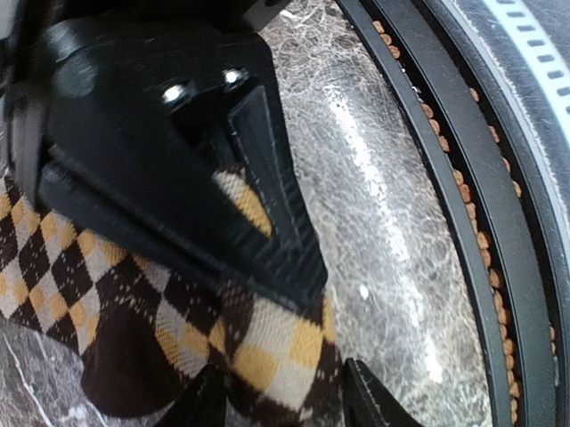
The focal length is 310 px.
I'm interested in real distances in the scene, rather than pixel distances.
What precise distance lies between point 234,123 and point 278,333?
5.9 cm

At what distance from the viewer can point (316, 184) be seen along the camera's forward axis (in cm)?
11.6

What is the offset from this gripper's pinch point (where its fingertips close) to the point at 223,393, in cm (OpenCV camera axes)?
(-2.2, 1.1, 0.5)

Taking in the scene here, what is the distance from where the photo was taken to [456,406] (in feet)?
0.32

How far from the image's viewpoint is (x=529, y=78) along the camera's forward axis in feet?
0.36

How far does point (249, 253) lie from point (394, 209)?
0.224 ft

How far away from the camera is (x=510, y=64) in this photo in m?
0.11

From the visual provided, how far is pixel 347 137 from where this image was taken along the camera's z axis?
0.386 feet

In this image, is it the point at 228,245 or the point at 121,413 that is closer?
the point at 228,245

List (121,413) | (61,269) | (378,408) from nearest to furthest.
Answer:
(378,408)
(121,413)
(61,269)

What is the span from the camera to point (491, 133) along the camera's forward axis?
0.11m

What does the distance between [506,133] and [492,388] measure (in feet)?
0.38

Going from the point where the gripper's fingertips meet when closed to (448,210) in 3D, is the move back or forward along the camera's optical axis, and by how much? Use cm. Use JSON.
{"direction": "forward", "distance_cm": 1.7}

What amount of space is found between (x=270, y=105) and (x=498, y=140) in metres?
0.11

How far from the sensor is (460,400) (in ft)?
0.32

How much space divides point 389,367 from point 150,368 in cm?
9.3

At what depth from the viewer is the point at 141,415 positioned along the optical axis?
0.317 feet

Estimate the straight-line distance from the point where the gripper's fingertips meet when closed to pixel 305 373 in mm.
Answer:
20

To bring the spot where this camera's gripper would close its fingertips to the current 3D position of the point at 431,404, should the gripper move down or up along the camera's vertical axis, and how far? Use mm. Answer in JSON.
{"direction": "down", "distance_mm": 25}

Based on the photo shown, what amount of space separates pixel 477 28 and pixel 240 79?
5.50 inches

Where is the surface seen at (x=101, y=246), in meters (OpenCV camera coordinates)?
(-0.074, 0.013, 0.113)

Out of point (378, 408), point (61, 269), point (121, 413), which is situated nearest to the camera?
point (378, 408)

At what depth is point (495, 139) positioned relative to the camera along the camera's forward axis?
11.7 centimetres

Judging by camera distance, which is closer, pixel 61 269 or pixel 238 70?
pixel 238 70

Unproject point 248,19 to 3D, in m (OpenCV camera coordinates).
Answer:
(-0.008, -0.052, 0.070)

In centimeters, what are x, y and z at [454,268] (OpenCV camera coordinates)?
(7.0, 2.1, 10.6)

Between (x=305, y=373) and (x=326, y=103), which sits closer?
(x=305, y=373)
